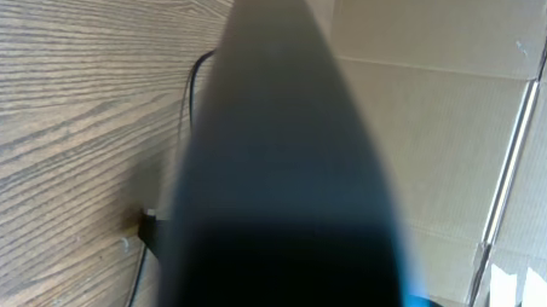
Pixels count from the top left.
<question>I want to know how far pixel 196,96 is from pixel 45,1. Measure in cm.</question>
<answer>20.9 cm.</answer>
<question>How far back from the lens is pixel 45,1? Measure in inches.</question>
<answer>9.1 in.</answer>
